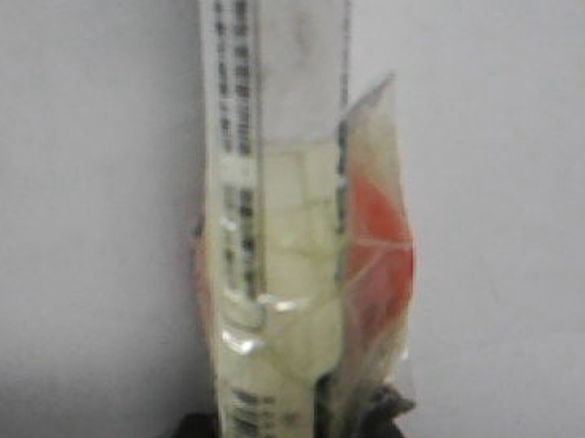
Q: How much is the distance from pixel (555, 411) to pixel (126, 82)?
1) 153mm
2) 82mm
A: 2
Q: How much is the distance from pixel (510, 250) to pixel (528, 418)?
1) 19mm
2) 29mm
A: 2
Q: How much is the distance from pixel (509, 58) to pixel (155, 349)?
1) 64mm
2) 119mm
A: 1
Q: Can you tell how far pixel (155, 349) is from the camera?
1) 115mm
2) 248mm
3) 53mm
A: 1
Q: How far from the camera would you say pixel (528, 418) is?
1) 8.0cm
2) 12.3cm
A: 2
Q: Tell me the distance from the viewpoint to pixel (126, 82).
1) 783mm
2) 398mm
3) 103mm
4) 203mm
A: 3
